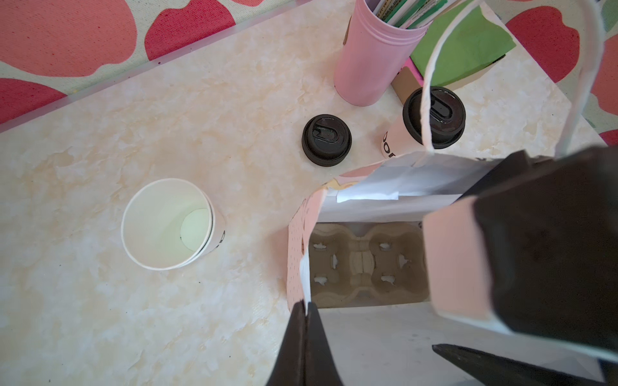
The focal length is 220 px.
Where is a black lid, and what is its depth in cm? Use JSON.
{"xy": [327, 135], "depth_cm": 37.7}
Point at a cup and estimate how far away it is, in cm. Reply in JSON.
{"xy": [172, 228], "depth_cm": 30.0}
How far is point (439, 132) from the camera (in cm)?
28.8
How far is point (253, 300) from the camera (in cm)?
33.1
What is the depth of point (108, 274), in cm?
31.8
